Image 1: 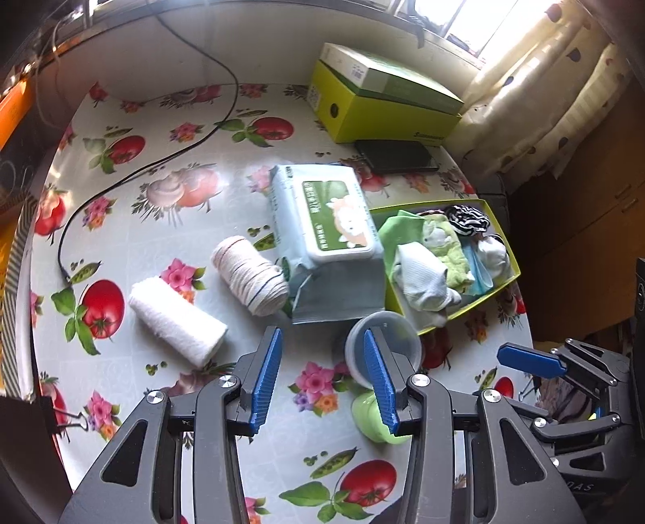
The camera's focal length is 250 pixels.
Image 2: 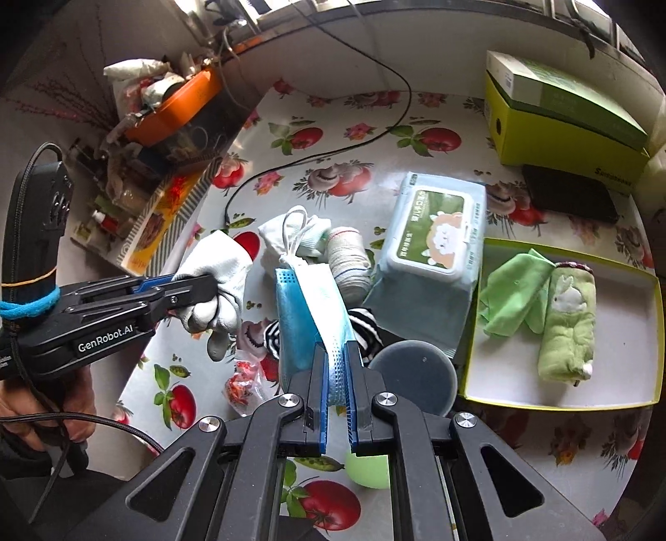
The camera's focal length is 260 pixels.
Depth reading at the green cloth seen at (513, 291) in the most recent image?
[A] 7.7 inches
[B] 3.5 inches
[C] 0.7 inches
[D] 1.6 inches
[A] 7.7 inches
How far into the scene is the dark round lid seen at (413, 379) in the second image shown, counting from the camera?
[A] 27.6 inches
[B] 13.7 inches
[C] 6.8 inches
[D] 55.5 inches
[C] 6.8 inches
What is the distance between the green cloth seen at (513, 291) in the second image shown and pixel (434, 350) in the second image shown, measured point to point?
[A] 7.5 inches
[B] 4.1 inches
[B] 4.1 inches
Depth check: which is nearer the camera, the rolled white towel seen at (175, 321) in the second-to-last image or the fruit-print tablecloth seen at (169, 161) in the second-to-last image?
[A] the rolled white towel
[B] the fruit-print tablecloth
[A] the rolled white towel
